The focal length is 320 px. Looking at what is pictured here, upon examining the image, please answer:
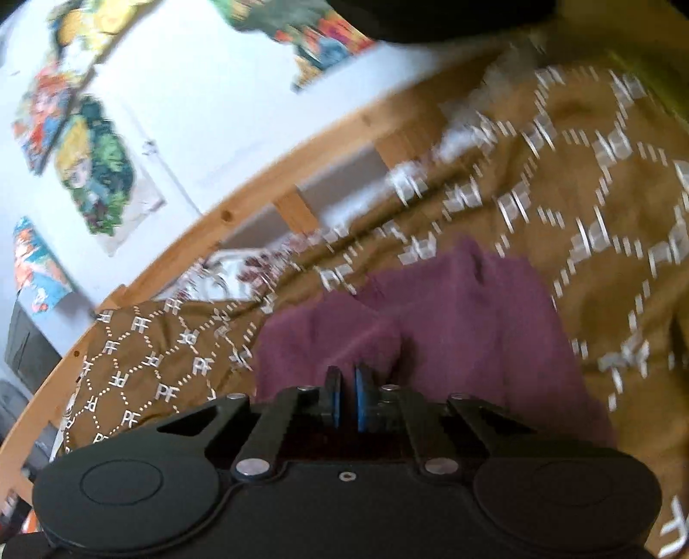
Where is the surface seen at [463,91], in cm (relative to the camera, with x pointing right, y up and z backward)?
(16.8, 30.1, -37.8)

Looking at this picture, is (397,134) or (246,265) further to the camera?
(246,265)

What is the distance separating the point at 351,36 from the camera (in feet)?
1.297

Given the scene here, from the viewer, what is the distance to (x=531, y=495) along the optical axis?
4.3cm

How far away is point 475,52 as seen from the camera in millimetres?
357

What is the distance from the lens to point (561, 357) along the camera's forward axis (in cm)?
13.9

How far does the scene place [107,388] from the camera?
1.250ft

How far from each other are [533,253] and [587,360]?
0.318 ft

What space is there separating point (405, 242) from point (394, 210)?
40mm

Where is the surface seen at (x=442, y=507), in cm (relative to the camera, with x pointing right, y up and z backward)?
(1.6, -3.6, -4.5)

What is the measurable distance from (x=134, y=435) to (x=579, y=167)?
0.281 metres

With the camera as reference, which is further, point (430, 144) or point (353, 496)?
point (430, 144)

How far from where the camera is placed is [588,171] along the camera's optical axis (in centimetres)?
17.0

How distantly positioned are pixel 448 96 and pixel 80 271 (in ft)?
3.146

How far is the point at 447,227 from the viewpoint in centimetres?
27.5

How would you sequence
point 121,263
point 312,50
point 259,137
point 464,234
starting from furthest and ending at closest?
point 121,263 > point 259,137 > point 312,50 > point 464,234

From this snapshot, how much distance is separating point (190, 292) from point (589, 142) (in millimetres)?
578

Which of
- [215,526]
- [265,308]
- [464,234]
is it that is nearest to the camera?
[215,526]

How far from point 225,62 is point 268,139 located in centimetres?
17.6

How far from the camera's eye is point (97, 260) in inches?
25.18

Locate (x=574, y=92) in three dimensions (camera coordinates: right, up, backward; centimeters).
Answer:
(18.1, 16.5, -16.9)

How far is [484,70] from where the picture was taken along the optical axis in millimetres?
354

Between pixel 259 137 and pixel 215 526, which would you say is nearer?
pixel 215 526
